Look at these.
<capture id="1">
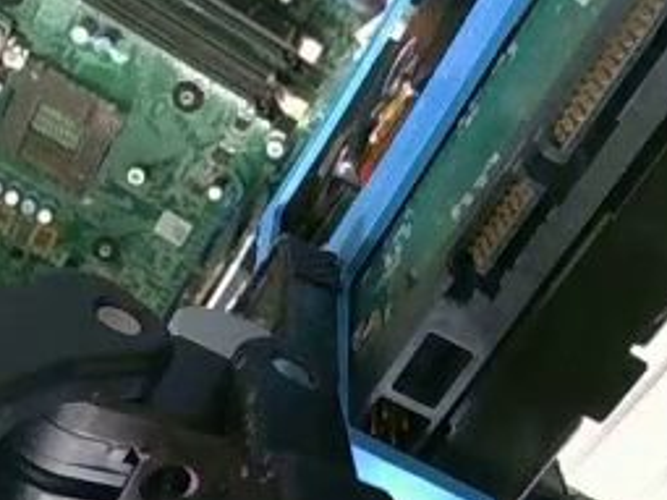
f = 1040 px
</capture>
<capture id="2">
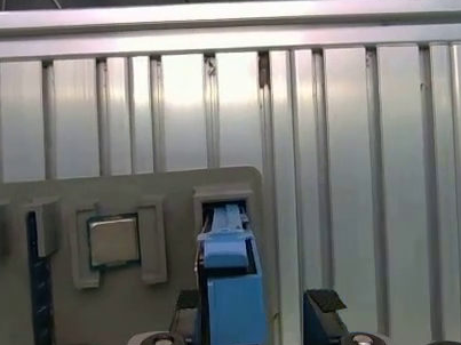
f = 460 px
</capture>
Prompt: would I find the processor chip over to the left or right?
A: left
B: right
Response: A

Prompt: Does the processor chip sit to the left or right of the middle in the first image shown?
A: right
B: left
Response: B

